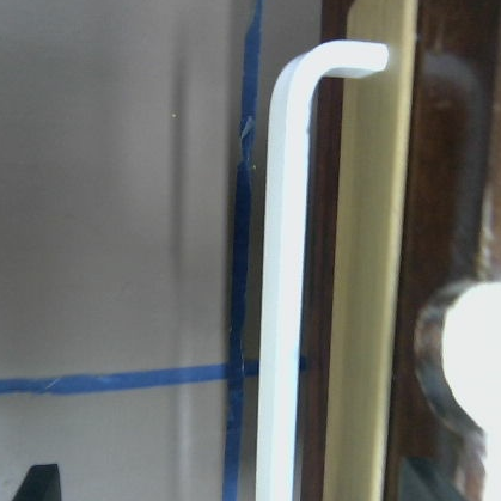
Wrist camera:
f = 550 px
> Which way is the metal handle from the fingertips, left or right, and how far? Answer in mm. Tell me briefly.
It comes to 33 millimeters right.
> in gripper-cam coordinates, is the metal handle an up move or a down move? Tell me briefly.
I'd say up.
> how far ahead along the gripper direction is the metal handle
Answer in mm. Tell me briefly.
Around 20 millimeters forward.
